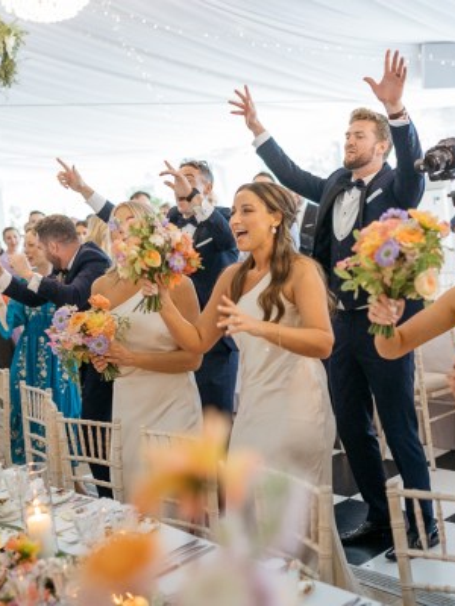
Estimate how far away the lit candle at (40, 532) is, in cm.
177.9
